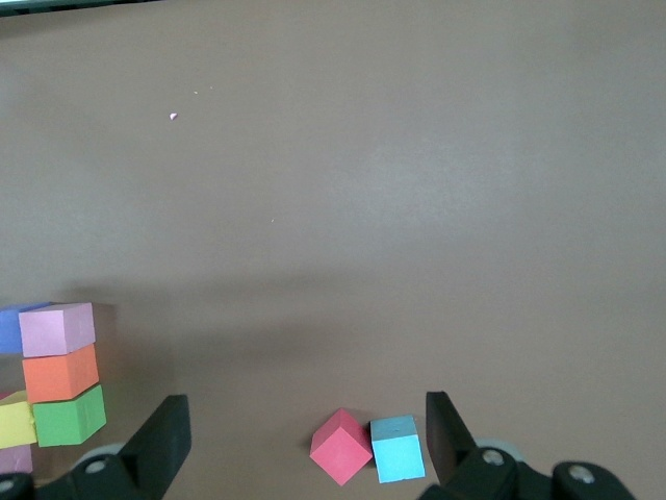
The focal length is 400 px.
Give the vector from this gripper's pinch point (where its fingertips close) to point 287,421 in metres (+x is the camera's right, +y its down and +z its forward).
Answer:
(-0.058, 0.186, 0.418)

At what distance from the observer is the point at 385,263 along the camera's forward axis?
0.563 meters

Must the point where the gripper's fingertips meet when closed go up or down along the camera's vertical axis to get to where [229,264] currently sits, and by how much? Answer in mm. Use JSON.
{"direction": "up", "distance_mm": 42}

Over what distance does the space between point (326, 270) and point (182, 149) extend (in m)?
0.264

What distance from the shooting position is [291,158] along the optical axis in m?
0.559

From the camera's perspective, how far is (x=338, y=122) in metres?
0.553

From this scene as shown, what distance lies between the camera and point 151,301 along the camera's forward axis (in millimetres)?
580

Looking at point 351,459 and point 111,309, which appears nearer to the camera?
point 351,459

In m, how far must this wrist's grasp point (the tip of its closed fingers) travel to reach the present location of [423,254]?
0.421

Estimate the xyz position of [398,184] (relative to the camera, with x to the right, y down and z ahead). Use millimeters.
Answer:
(86, -92, 555)

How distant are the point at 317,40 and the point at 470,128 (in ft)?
0.790

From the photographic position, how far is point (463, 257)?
55.8cm

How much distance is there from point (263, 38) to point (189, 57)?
0.107 meters

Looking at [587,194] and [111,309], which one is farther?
[111,309]

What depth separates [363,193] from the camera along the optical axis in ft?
1.831

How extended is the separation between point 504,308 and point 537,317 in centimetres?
4.8

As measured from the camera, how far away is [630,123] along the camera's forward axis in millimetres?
537

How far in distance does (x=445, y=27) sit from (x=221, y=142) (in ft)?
1.127

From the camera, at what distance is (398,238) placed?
0.560 m

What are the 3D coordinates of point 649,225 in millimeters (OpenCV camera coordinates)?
(429, -36, 544)

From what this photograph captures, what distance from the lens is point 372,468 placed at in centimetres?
58.1

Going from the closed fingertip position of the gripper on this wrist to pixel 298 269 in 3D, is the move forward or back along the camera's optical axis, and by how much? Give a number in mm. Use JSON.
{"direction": "forward", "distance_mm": 405}

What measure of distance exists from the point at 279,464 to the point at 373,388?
0.589 ft

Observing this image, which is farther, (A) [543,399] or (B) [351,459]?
(A) [543,399]

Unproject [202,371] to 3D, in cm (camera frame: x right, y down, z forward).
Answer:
(-19.3, 17.4, 58.3)
